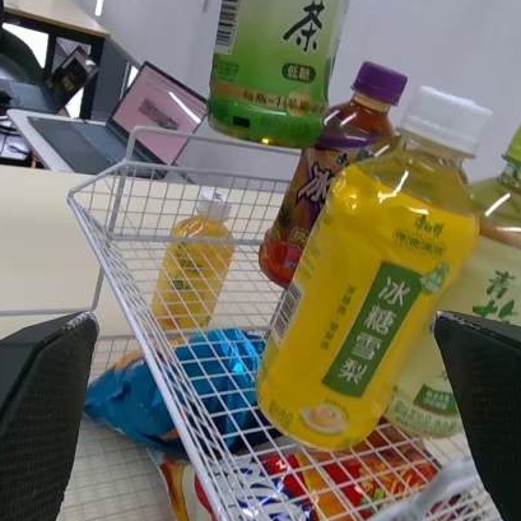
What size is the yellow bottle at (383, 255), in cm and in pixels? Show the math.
True size ≈ 16.4 cm
Edges: (293, 436), (462, 98)
Size in pixels = √((462 - 293)² + (436 - 98)²) = 378 px
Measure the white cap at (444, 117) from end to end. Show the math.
True size ≈ 2.9 cm
Edges: (409, 104), (481, 132)
Size in pixels = √((481 - 409)² + (132 - 104)²) = 77 px
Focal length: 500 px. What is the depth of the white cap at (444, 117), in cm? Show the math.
Distance = focal length · true size / size in pixels = 500 · 2.9 / 77 = 18.8 cm
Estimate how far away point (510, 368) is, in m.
0.08
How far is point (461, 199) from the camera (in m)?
0.20
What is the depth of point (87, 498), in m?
0.36
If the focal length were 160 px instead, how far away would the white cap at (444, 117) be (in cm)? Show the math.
Distance = focal length · true size / size in pixels = 160 · 2.9 / 77 = 6.0 cm
